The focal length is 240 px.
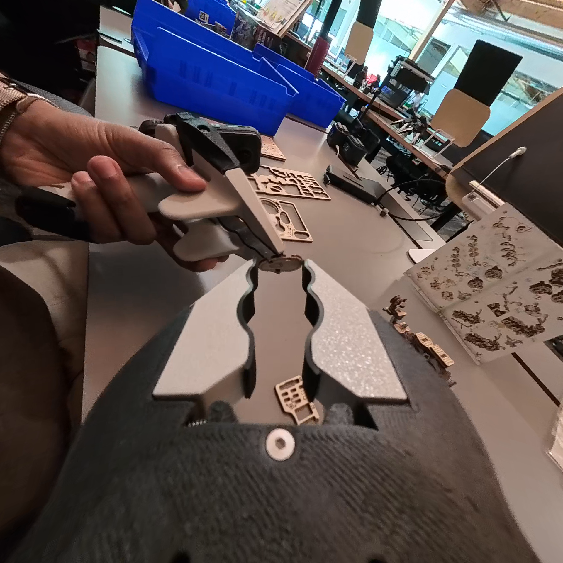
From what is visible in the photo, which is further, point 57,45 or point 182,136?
point 57,45

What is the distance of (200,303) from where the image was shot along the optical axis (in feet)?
0.314

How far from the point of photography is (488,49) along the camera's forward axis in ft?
4.251

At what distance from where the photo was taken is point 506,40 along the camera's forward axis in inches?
173.37

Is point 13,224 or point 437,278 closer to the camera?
point 437,278

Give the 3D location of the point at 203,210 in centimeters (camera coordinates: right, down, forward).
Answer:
(-4.7, -4.3, 14.4)

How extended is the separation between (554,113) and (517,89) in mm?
6270

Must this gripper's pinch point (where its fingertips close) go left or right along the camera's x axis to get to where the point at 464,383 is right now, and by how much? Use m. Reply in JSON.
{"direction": "right", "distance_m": 0.241}

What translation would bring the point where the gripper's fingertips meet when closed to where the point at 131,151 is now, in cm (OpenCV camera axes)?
(-9.9, -7.2, 0.4)

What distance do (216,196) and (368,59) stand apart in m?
6.492

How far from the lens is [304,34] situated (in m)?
4.116

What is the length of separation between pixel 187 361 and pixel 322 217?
0.404m

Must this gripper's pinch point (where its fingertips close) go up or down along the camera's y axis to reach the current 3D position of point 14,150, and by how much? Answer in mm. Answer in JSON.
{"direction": "up", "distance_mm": 70}

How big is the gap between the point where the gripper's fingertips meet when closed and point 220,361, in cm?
9.1

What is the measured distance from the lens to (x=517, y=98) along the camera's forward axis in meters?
4.131

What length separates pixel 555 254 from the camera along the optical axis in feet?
1.006

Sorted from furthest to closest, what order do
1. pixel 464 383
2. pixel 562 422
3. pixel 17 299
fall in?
pixel 562 422 → pixel 464 383 → pixel 17 299

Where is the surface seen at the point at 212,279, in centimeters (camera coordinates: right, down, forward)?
(-7.2, -0.2, 24.5)

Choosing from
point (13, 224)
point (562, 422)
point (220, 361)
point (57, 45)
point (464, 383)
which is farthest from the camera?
point (57, 45)

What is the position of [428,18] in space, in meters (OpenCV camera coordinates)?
(2.976, -5.337, 4.791)

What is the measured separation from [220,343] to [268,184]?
1.284 feet

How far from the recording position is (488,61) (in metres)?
1.321

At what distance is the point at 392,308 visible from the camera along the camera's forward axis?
0.283 metres

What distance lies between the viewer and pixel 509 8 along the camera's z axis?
4.426 m

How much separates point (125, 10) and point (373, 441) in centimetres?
119.8

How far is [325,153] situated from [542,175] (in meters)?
0.480

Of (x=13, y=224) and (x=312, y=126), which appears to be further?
(x=312, y=126)
